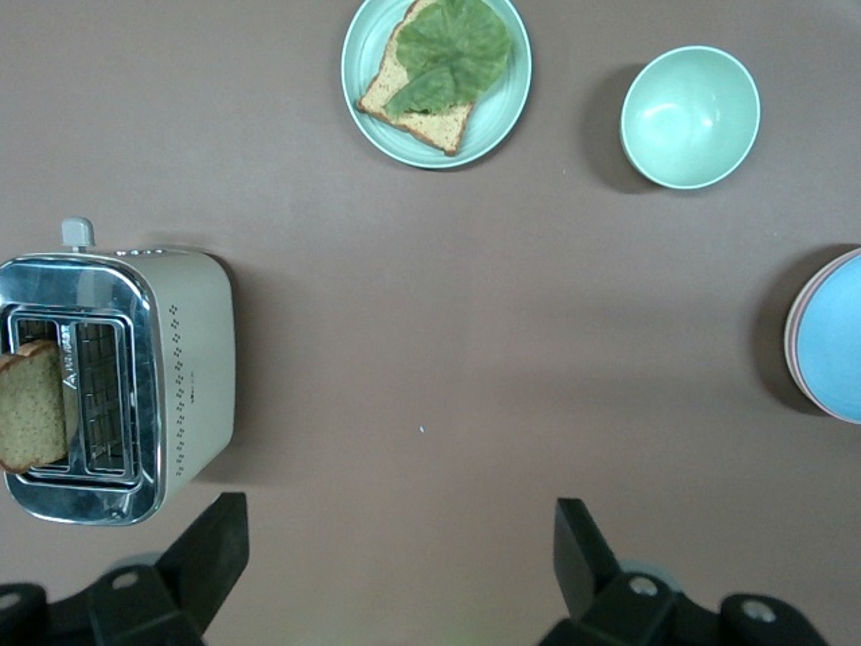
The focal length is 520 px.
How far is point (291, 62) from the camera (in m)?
0.564
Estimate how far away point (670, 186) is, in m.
0.530
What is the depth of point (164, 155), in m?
0.587
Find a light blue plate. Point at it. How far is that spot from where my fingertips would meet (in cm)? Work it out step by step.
Where the fingertips would meet: at (401, 526), depth ≈ 16.4 cm
Light blue plate: at (824, 323), depth ≈ 56.2 cm
Forward = object depth - fingertip depth = 56.2 - 16.4 = 39.8 cm
Right of the fingertips ≈ 43.4 cm
Down from the fingertips ≈ -6.8 cm
Total distance = √(forward² + right² + down²) = √(39.8² + 43.4² + (-6.8)²) = 59.3 cm
